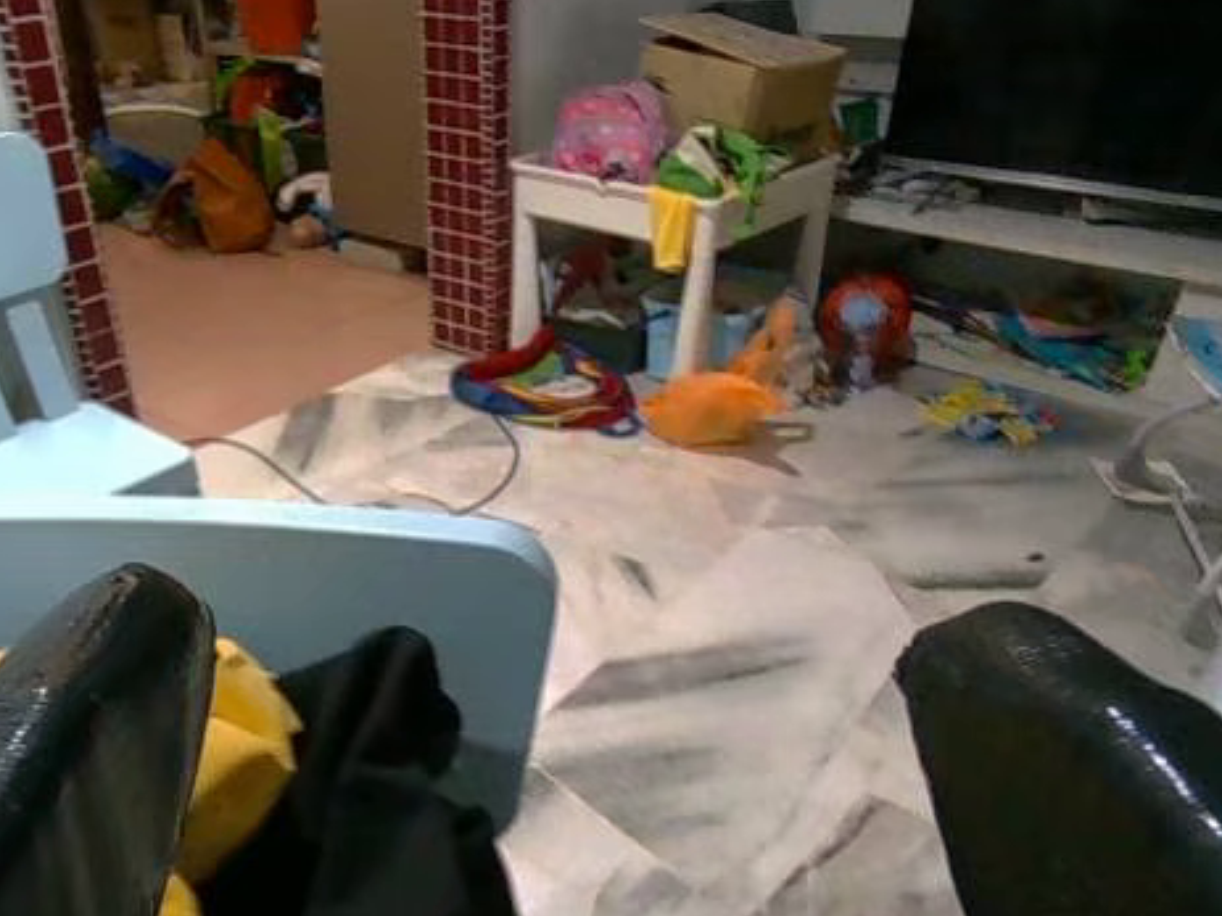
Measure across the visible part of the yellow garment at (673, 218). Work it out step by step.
Real span ≈ 12.5 cm
Opposite edges: (673, 191), (673, 270)
Span in the image = 270 - 191 = 79 px
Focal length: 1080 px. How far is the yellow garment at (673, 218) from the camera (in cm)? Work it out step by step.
Distance = focal length × real span / span in the image = 1080 × 12.5 / 79 = 170.9 cm
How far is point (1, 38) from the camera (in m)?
1.263
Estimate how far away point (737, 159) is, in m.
1.747
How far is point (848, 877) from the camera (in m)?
1.096
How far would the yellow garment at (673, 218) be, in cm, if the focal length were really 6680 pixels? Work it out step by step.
Distance = focal length × real span / span in the image = 6680 × 12.5 / 79 = 1057.0 cm
